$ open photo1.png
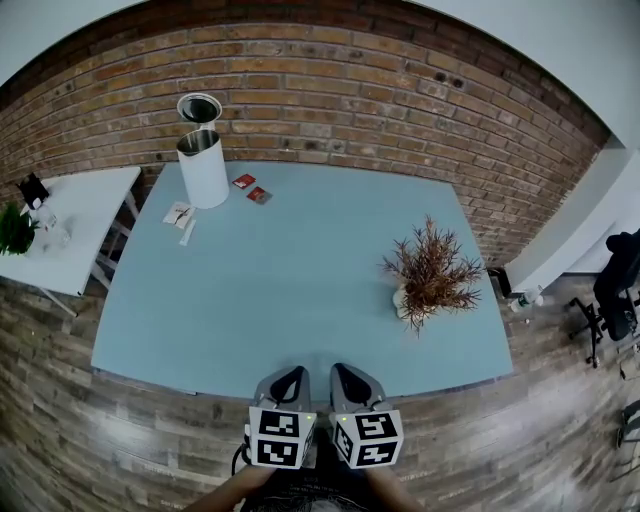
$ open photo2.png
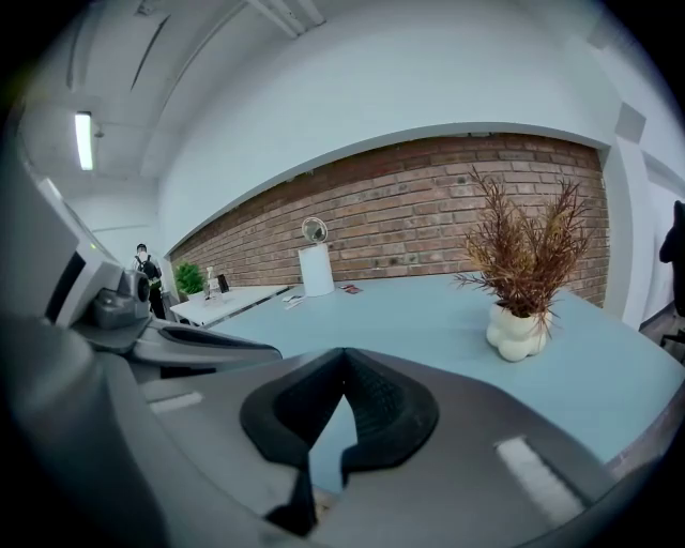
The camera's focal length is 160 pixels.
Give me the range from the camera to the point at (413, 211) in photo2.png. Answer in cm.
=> ~70.3 centimetres.
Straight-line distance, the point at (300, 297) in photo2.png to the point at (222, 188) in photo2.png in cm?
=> ~109.5 centimetres.
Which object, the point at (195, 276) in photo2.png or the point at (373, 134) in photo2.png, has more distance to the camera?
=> The point at (195, 276) in photo2.png.
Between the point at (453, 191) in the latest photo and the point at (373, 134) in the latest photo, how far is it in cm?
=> ~44.1 centimetres.
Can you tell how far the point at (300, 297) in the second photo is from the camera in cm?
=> ~70.3 centimetres.
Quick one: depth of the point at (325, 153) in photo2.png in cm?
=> ~66.7 centimetres.
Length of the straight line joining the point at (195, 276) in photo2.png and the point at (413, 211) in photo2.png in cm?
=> ~121.0 centimetres.
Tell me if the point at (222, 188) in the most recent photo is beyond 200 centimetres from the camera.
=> Nope.
